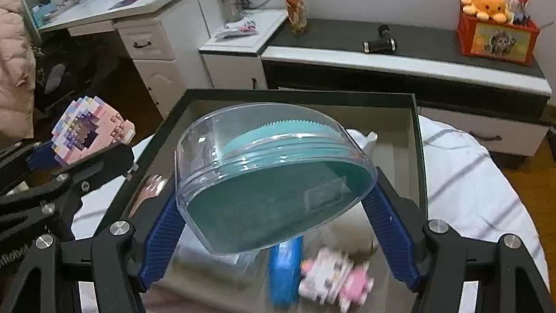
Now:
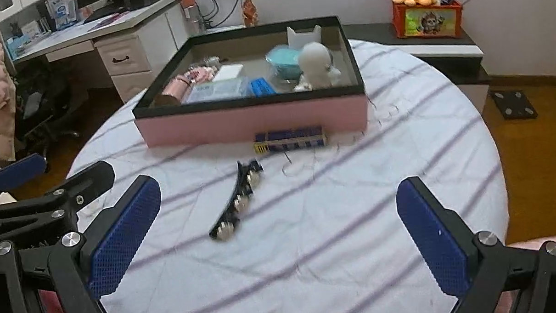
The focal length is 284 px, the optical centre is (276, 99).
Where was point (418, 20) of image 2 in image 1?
[488, 38]
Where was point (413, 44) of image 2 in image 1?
[478, 66]
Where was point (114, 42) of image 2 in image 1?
[135, 25]
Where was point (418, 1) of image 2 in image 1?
[491, 16]
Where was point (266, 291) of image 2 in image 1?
out of view
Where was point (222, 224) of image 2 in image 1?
out of view
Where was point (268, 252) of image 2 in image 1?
out of view
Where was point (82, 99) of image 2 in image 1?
[111, 68]
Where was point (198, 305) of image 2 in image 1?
out of view
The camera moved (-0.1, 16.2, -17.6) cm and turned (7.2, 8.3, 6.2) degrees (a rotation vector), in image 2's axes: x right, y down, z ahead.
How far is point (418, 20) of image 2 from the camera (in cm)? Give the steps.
Same point in image 1: (488, 38)
Lens distortion: too large to triangulate
Depth ≈ 112.9 cm
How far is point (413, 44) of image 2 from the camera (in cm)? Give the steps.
Same point in image 1: (478, 66)
Lens distortion: too large to triangulate
Depth ≈ 112.0 cm
